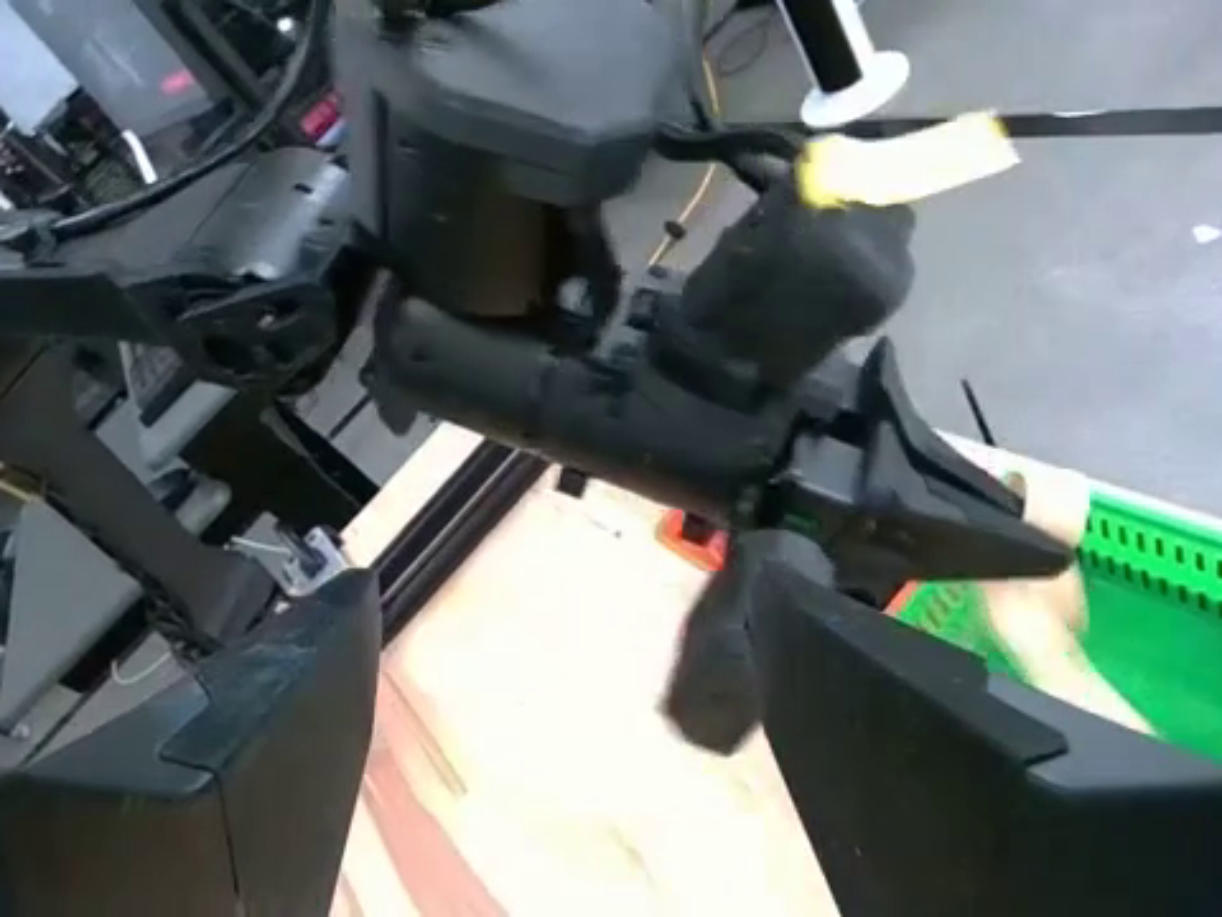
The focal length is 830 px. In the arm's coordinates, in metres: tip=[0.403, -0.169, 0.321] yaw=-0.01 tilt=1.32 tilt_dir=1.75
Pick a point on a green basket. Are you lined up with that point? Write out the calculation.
Green basket: pixel (1187, 589)
Where the gripper would land if lowered straight down: below the picture
Gap right in the picture ≈ 0.120 m
Gap up in the picture ≈ 0.159 m
Picture right, in the arm's axes = (cos(yaw), sin(yaw)) = (cos(-0.01), sin(-0.01)) = (1.000, -0.010)
Picture up, in the arm's axes = (-sin(yaw), cos(yaw)) = (0.010, 1.000)
Move = gap right × picture right + gap up × picture up = 0.120 × (1.000, -0.010) + 0.159 × (0.010, 1.000) = (0.122, 0.158) m
Target = tip + move = (0.403, -0.169) + (0.122, 0.158) = (0.525, -0.011) m
Distance to move = √(0.122² + 0.158²) = 0.200 m
Lined up (within 0.02 m)? 0.200 ≥ 0.02, so no
